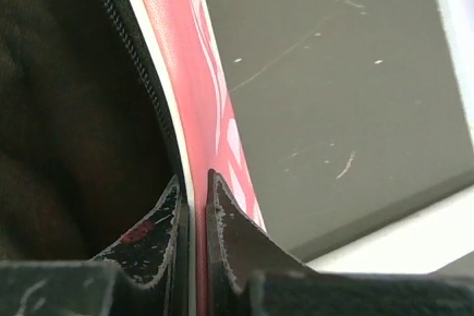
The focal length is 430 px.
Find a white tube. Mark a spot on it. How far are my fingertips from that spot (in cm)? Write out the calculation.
Where the fingertips would meet: pixel (200, 184), depth ~ 14.9 cm
White tube: pixel (435, 237), depth ~ 47.6 cm
Forward = object depth - fingertip depth = 47.6 - 14.9 = 32.7 cm
Right of the fingertips ~ 25.6 cm
Down from the fingertips ~ 10.4 cm
Distance = sqrt(forward**2 + right**2 + down**2) = sqrt(32.7**2 + 25.6**2 + 10.4**2) = 42.8 cm
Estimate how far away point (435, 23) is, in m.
0.557
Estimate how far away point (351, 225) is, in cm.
50.1
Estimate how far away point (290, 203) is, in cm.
47.7
